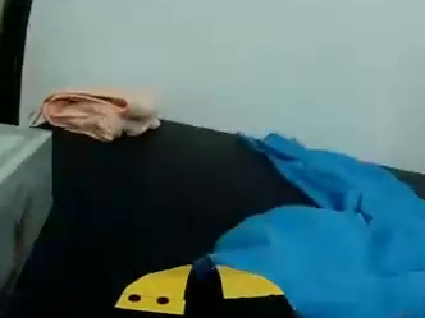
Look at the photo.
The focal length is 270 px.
> Say the depth of the dark table at pixel (x=130, y=197). In cm, please.
24.3 centimetres.
> Which has the lower depth value, the surface at (x=180, y=14) or the surface at (x=138, y=115)?
The surface at (x=138, y=115).
> Which object, the surface at (x=32, y=10) or the surface at (x=114, y=102), has more distance to the camera?
The surface at (x=32, y=10).
> Estimate, in the real 3D scene, the distance from the surface at (x=32, y=10) to the dark table at pixel (x=130, y=197). In cm, please.
57.7 centimetres.
> Which is nearer in depth, the surface at (x=117, y=3) or the surface at (x=354, y=107)?
The surface at (x=117, y=3).
> What depth does the camera see the surface at (x=157, y=68) at? In cm, please.
56.3 centimetres.
> Tell me how far it is between the surface at (x=138, y=115) and the surface at (x=157, y=68). In cm, please.
20.5 centimetres.
